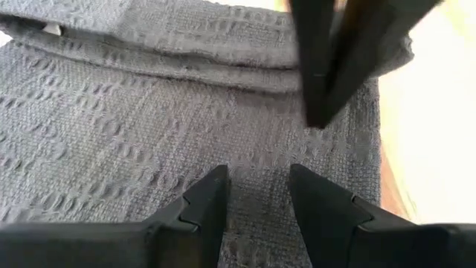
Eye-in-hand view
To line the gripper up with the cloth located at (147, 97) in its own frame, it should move 6.2 cm left and 2.9 cm up.
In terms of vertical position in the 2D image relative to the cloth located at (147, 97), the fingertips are further down.
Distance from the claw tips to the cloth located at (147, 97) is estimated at 7.9 cm.
